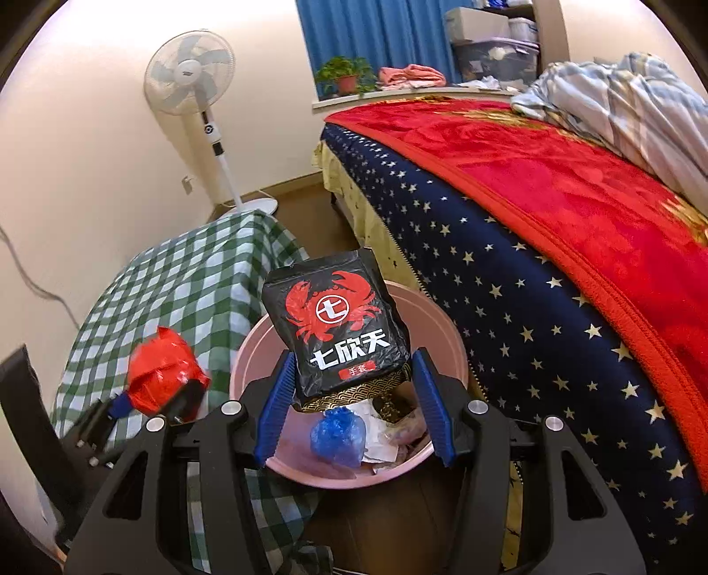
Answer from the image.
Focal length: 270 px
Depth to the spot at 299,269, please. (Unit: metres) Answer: 0.150 m.
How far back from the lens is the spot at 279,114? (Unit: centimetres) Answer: 123.9 cm.
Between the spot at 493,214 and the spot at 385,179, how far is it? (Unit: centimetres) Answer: 19.3 cm.
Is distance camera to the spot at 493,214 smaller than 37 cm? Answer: Yes.
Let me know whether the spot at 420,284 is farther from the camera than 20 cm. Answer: Yes.
